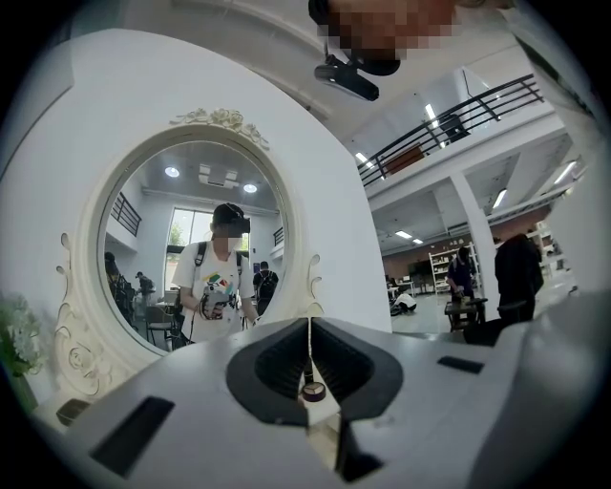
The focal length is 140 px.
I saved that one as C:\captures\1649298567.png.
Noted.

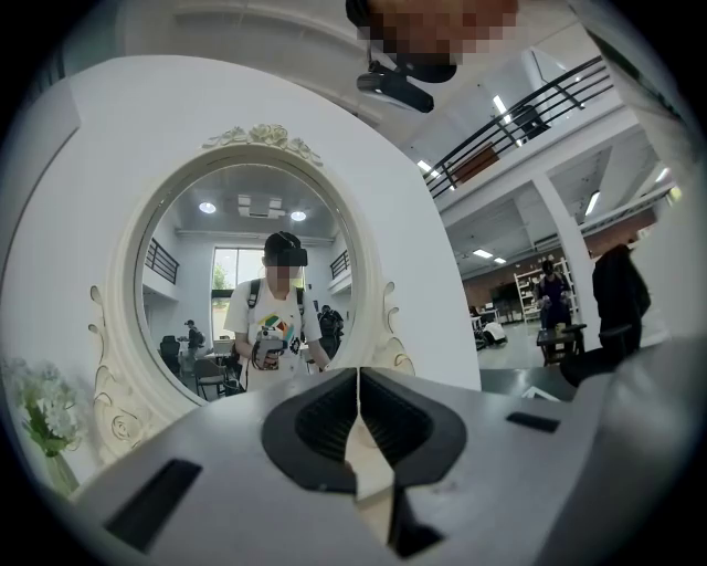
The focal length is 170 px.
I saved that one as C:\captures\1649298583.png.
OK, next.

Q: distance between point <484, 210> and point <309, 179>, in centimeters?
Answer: roughly 325.9 cm
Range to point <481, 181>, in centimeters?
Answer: I'd say 201.6 cm.
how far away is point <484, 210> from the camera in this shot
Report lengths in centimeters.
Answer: 235.3 cm, roughly.
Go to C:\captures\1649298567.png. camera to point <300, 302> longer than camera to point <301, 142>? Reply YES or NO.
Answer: NO
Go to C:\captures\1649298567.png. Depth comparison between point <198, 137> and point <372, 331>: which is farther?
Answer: My answer is point <198, 137>.
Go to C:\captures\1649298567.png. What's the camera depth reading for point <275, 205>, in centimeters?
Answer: Point <275, 205> sits about 40.1 cm away.
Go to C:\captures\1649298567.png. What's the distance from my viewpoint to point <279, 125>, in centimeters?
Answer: It's about 47.9 cm away.
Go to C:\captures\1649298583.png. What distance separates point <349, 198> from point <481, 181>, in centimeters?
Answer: I'd say 294.4 cm.
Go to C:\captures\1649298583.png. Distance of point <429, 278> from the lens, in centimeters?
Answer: Its depth is about 55.4 cm.
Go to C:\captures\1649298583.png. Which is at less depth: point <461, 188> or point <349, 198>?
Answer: Point <349, 198> is nearer.
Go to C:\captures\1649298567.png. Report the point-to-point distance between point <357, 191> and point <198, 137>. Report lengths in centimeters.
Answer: My estimate is 85.3 cm.
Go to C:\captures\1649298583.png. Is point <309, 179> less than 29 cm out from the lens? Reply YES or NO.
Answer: NO
